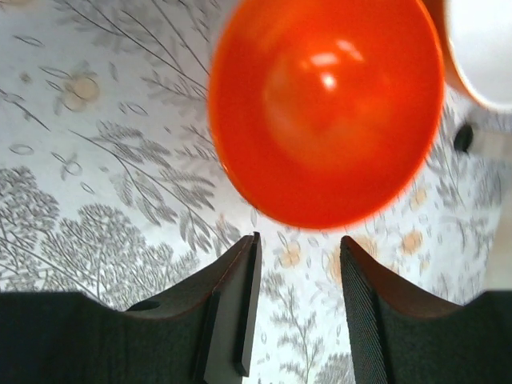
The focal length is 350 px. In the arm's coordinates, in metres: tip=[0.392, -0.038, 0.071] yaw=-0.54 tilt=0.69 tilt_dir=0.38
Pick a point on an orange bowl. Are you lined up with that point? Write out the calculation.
Orange bowl: pixel (322, 105)
Going straight down, the gripper lands at: (294, 235)
Offset right in the image ≈ 0.028 m
Offset up in the image ≈ 0.053 m
Image right, in the arm's axes = (cos(yaw), sin(yaw)) = (cos(-0.54), sin(-0.54)) = (0.858, -0.514)
Image up, in the arm's axes = (-sin(yaw), cos(yaw)) = (0.514, 0.858)
Move = offset right * image right + offset up * image up = 0.028 * (0.858, -0.514) + 0.053 * (0.514, 0.858) = (0.051, 0.031) m
Goal = tip + move = (0.392, -0.038) + (0.051, 0.031) = (0.443, -0.007) m
Distance to move = sqrt(0.051^2 + 0.031^2) = 0.060 m
Lined up (within 0.02 m)? 0.060 >= 0.02, so no
